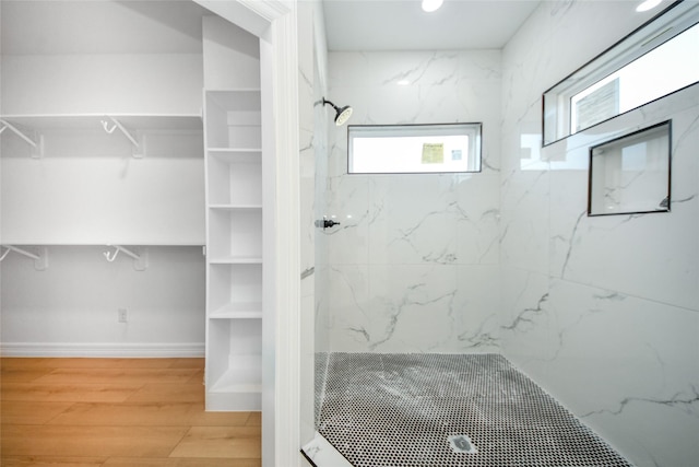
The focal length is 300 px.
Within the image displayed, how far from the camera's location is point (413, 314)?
2.35 m

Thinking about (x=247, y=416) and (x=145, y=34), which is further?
(x=145, y=34)

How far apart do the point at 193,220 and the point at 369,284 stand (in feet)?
4.99

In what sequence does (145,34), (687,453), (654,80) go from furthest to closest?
(145,34) → (654,80) → (687,453)

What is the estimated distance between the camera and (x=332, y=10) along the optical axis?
75.8 inches

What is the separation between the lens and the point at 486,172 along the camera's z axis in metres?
2.31

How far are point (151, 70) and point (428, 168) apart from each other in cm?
236

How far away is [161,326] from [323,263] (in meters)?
1.65

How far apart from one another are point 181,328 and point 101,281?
78cm

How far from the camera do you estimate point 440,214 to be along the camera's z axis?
232 cm

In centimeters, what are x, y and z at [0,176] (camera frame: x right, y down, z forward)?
(-284, -46, 246)

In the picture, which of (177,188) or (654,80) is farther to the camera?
(177,188)

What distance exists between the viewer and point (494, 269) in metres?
2.33

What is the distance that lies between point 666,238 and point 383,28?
1.96 meters

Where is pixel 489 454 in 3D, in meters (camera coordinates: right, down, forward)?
(0.58, 0.91, 1.24)

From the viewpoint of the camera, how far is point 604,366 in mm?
1372

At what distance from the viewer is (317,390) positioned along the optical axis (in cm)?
149

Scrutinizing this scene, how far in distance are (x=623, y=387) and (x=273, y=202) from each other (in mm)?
1637

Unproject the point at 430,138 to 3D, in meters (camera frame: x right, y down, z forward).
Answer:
(0.65, -0.76, 2.40)

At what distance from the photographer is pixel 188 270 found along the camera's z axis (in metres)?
2.51

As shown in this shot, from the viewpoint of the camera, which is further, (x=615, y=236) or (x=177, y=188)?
(x=177, y=188)

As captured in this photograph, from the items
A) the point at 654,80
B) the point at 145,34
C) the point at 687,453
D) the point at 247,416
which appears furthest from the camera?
the point at 145,34

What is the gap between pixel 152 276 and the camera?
251cm
